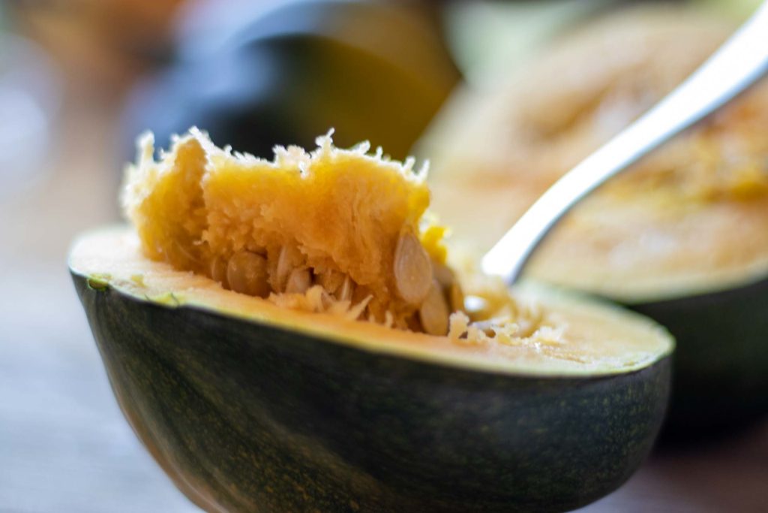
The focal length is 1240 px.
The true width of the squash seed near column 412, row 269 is 0.3 in.
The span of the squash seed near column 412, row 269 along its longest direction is 0.6 in.
